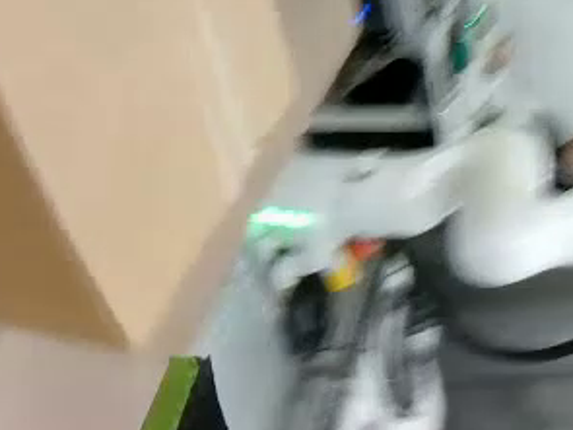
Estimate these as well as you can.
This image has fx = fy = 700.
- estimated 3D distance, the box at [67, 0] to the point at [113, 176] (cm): 8.4
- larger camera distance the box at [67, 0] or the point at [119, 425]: point at [119, 425]
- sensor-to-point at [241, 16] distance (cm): 43.5
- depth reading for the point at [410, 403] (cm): 139.3
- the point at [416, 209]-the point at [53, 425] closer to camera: point at [53, 425]
